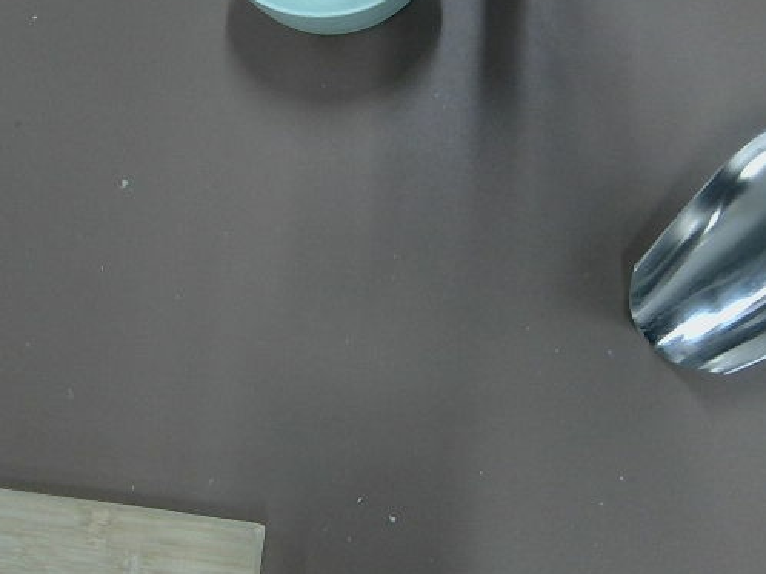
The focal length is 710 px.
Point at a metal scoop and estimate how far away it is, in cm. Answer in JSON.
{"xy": [754, 270], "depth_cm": 35.5}
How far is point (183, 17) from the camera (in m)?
0.454
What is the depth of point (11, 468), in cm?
39.3
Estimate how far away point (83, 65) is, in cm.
45.3
